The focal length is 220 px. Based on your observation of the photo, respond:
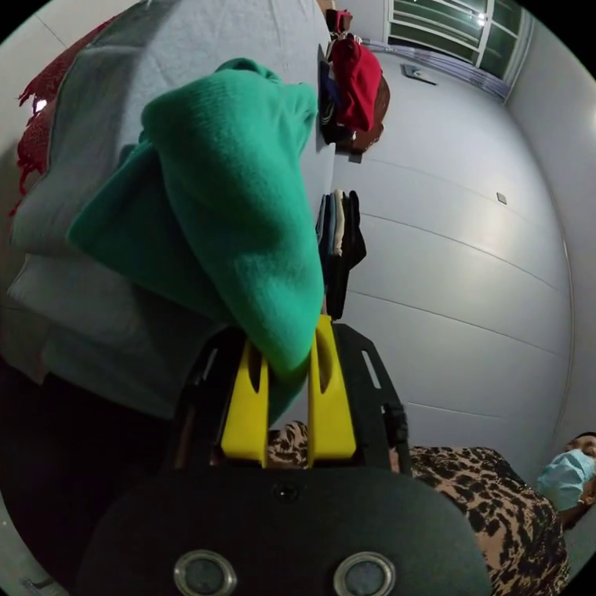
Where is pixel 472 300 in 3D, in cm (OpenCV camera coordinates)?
(107.7, -1.1, 112.6)

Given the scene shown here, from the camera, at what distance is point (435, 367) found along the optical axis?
3.504 feet

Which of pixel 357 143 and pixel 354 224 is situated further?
pixel 357 143

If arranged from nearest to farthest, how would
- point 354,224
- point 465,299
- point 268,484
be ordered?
point 268,484, point 354,224, point 465,299

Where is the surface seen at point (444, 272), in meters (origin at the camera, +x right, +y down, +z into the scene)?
(0.882, -0.172, 1.177)

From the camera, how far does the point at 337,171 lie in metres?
1.397

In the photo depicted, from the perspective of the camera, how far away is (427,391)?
104.7 cm

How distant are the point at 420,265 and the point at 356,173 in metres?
0.750

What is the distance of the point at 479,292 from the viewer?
3.713 ft

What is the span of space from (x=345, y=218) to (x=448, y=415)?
3.999 feet

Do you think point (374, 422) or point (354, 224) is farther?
point (354, 224)

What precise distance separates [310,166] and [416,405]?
1.235 metres

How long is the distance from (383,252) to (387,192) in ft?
1.472

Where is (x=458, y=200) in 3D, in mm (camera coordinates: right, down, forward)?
(1138, -718, 1267)

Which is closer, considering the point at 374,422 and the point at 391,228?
the point at 374,422

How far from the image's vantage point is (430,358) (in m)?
1.080

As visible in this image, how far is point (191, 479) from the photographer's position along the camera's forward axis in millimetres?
40

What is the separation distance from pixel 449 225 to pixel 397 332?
823 mm

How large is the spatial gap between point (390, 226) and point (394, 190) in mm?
296

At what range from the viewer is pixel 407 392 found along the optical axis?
1.056 m

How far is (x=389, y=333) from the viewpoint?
112.6 centimetres

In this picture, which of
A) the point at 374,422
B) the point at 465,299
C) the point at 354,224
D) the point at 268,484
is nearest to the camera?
the point at 268,484

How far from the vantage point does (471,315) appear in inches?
43.63
